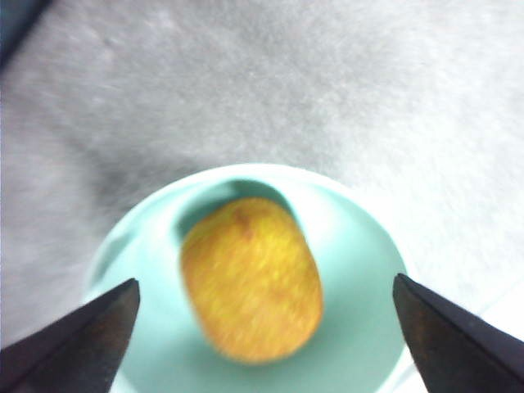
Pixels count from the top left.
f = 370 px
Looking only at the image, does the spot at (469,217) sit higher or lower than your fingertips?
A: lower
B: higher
B

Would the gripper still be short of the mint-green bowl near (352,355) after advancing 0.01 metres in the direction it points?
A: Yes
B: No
A

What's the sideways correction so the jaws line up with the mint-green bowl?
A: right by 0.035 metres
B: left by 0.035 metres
A

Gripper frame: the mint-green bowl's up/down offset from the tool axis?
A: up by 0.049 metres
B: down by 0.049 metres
B

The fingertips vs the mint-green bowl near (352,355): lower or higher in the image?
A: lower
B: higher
B

